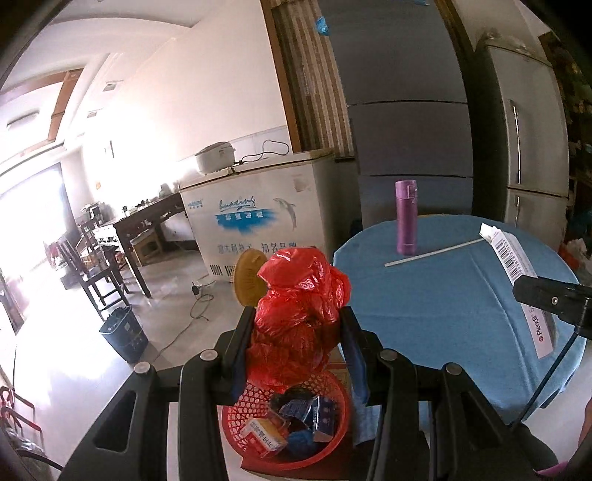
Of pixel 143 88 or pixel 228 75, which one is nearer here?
pixel 228 75

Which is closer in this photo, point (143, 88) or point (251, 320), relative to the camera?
point (251, 320)

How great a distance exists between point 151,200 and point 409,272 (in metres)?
2.691

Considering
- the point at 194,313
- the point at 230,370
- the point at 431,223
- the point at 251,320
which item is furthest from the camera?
the point at 194,313

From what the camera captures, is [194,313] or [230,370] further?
[194,313]

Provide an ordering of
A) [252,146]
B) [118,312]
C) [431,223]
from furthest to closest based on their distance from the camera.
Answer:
[252,146] → [118,312] → [431,223]

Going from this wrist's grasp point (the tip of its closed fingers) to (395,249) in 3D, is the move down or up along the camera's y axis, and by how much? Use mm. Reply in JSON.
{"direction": "up", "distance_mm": 45}

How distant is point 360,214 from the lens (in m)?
1.687

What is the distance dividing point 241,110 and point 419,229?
176.7 cm

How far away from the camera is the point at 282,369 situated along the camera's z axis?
82mm

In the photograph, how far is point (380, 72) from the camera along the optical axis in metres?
0.677

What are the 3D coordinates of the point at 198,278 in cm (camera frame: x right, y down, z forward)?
(-91.9, 23.8, 202.6)

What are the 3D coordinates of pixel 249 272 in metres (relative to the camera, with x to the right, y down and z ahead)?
(-0.239, 0.101, 1.181)

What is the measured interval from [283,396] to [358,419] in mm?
169

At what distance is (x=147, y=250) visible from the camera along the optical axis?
2.795 m

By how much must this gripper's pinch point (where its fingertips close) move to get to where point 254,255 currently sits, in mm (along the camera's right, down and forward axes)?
(-217, -23, 1102)

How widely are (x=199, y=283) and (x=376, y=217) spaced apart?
1589 mm

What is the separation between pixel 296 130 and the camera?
5.250ft

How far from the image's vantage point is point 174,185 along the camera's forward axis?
7.859 ft

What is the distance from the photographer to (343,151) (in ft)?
5.346

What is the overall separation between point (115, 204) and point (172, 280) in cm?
263.9

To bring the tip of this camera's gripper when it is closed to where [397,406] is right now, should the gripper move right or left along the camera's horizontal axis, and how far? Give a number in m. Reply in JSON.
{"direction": "right", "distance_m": 0.030}

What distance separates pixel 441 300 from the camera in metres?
0.416

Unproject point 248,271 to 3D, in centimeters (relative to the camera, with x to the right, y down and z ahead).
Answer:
(-24.4, 9.4, 117.5)

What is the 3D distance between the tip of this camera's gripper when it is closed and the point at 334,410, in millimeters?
339

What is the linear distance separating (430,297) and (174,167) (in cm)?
274.7

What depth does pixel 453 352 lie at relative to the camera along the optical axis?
0.979 ft
